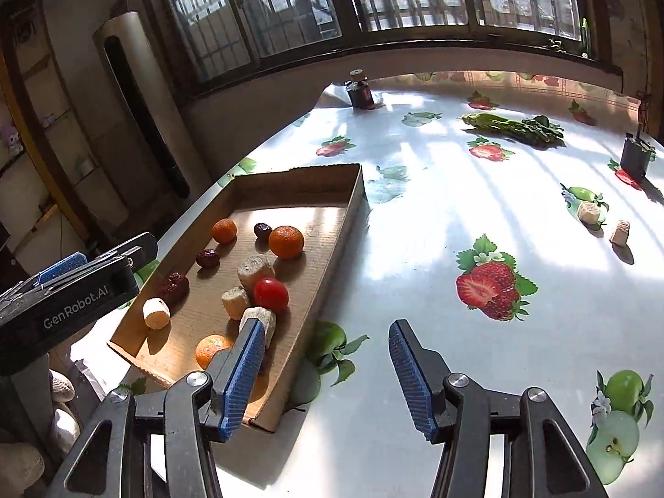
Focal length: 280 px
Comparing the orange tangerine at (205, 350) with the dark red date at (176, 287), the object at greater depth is the dark red date.
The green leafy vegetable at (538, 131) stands 1.2 inches high.
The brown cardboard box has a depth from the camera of 13.5 inches.
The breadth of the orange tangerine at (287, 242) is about 1.4 inches.
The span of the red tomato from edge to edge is 1.2 inches.
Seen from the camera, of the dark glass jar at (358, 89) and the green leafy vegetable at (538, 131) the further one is the dark glass jar.
